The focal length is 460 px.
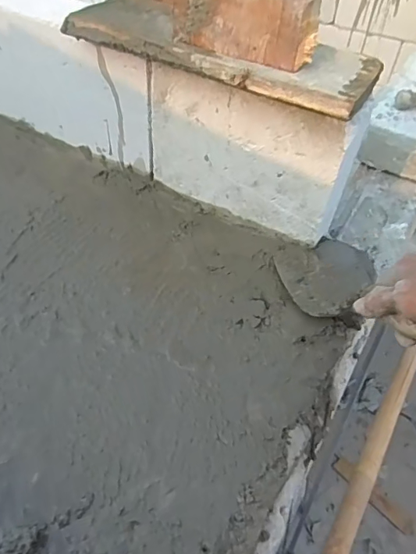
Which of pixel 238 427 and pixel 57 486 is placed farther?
pixel 238 427

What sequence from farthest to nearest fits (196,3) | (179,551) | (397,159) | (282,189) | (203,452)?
(397,159), (282,189), (196,3), (203,452), (179,551)

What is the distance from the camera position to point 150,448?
40.3 centimetres

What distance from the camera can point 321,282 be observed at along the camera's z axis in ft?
1.662

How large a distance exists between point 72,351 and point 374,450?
136.7 centimetres

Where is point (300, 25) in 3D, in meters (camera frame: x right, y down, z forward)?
(0.082, -0.223, 0.414)

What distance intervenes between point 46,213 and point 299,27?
37.3 cm

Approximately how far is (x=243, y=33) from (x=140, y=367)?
336 millimetres

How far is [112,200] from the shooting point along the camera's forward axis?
0.620 meters

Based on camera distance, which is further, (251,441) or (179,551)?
(251,441)

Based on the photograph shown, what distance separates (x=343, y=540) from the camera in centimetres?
135.4

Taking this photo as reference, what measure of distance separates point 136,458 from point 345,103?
0.357 meters

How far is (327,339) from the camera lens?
49.1 cm

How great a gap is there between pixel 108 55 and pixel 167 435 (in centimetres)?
43.0

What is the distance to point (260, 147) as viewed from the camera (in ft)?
1.678

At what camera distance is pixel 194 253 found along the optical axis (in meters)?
0.563

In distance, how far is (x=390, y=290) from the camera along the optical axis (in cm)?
38.0

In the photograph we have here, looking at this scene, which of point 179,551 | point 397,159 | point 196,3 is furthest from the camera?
point 397,159

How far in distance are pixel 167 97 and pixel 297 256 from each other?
0.238 meters

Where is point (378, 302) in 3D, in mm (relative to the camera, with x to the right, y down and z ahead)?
(142, 21, 390)

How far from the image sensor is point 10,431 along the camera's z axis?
0.405 metres

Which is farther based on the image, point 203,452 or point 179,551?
point 203,452

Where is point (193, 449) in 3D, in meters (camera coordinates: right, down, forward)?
(-0.012, 0.152, 0.404)
